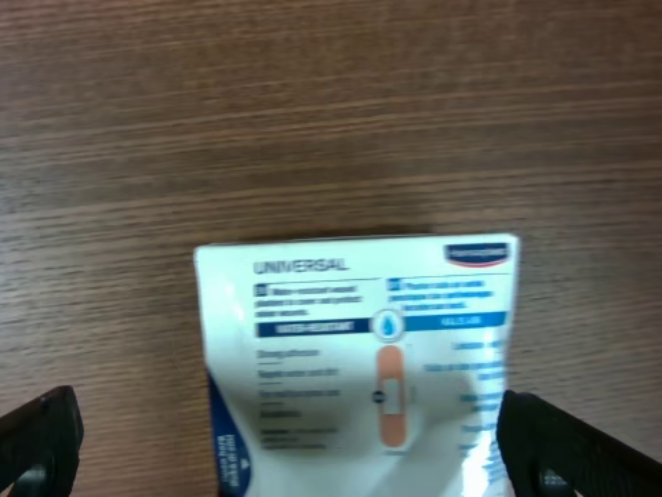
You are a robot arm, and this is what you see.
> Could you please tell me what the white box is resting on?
A brown wood-grain surface
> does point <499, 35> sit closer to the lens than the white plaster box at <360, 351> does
no
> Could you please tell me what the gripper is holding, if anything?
Nothing
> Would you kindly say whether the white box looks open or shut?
Shut
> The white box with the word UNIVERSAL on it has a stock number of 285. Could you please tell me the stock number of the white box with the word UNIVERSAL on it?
The stock number of the white box is 285.
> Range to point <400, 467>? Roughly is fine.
112 mm
